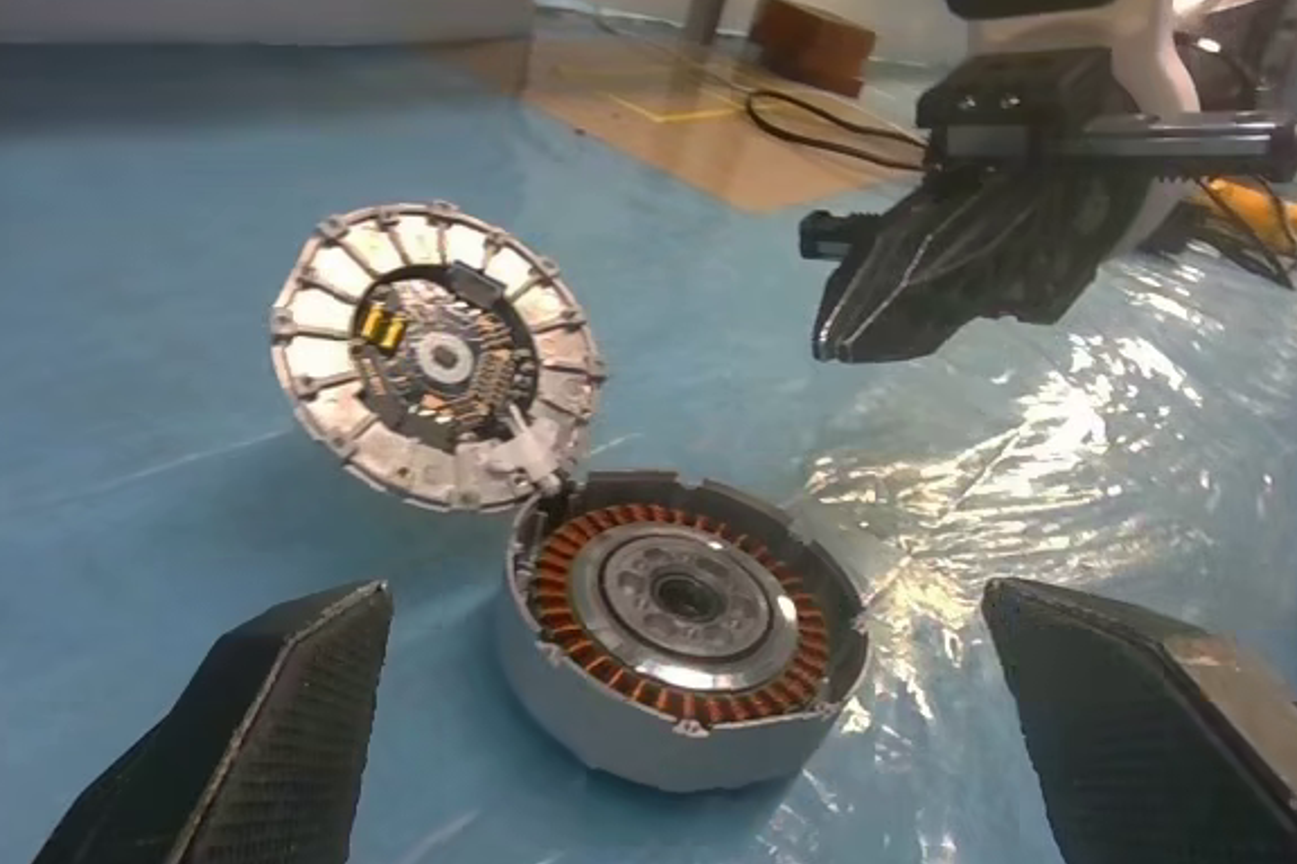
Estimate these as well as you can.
If the arm must approach the copper-wound motor housing from the side without crossing over the lid in the image, should it come from the right or left?
[A] left
[B] right
Answer: B
Suppose a bug flipped the camera feed horizontally. Would the lid then show up to the right or left of the copper-wound motor housing?
[A] right
[B] left
Answer: A
